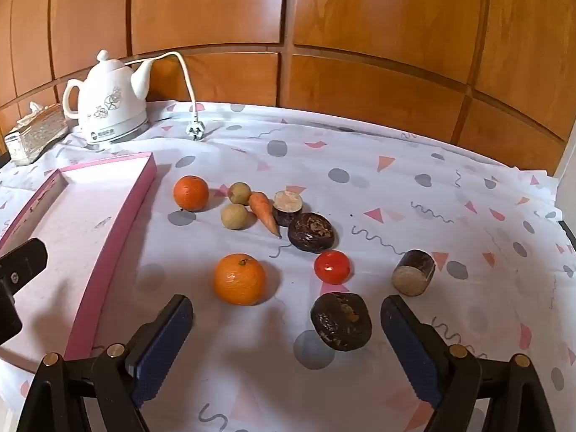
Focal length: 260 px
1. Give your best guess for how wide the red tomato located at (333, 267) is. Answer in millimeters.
32
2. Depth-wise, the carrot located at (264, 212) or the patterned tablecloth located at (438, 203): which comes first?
carrot
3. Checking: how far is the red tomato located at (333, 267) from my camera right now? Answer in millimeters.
206
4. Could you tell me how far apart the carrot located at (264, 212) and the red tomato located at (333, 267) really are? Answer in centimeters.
9.4
